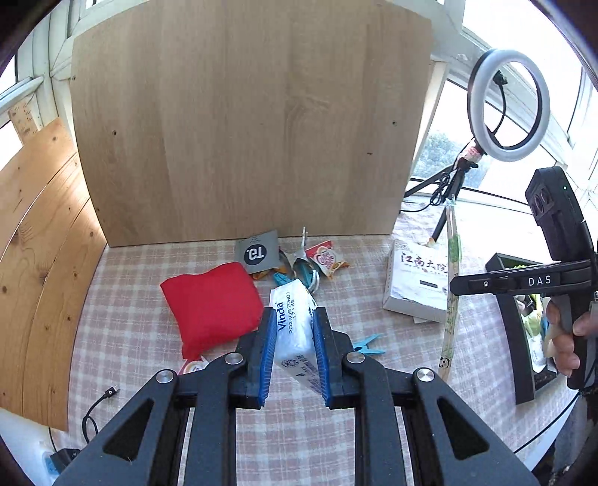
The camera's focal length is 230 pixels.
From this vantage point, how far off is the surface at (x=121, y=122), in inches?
7.8 inches
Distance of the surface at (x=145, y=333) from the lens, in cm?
24.9 centimetres
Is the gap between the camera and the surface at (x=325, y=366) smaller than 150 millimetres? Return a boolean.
True
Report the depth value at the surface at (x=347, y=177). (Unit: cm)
31.5 centimetres
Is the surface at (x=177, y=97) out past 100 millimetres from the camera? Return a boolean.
True
